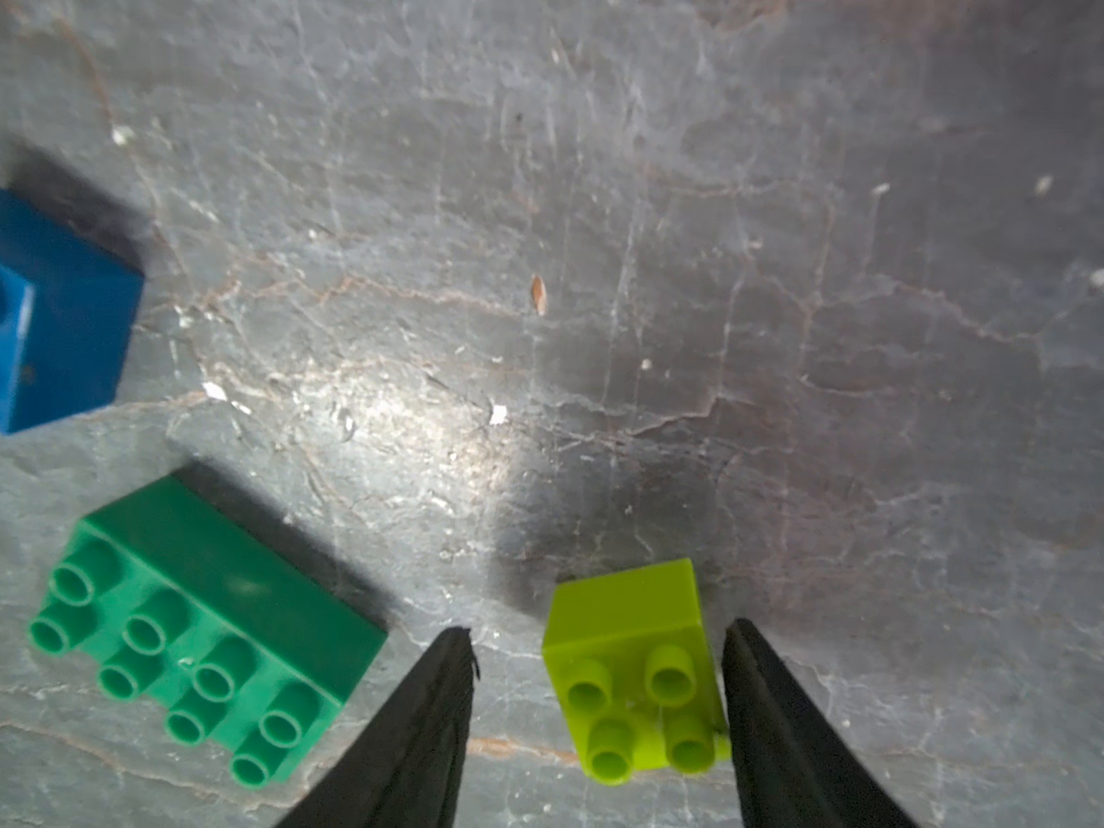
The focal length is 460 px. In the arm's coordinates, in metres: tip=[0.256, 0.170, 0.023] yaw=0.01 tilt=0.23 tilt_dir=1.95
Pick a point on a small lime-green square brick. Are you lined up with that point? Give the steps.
Small lime-green square brick: at (629, 646)
Where the gripper would land: (595, 666)
Error right in the image ≈ 0.006 m
Error up in the image ≈ 0.011 m
Image right, in the arm's axes = (cos(yaw), sin(yaw)) = (cos(0.01), sin(0.01)) = (1.000, 0.010)
Image up, in the arm's axes = (-sin(yaw), cos(yaw)) = (-0.010, 1.000)
Move = error right × image right + error up × image up = 0.006 × (1.000, 0.010) + 0.011 × (-0.010, 1.000) = (0.006, 0.011) m
New position = tip + move = (0.256, 0.170) + (0.006, 0.011) = (0.262, 0.181) m
Distance to move = √(0.006² + 0.011²) = 0.013 m
Lined up (within 0.02 m)? 0.013 < 0.02, so yes
